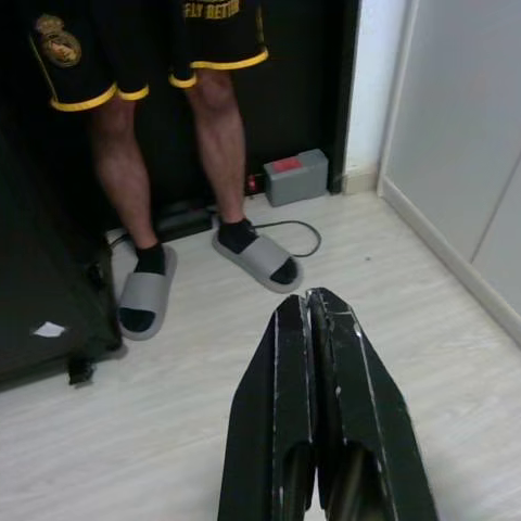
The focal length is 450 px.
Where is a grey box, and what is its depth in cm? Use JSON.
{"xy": [297, 178], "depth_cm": 123.8}
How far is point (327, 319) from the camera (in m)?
0.088
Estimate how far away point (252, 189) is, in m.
1.281
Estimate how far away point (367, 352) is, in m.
0.081
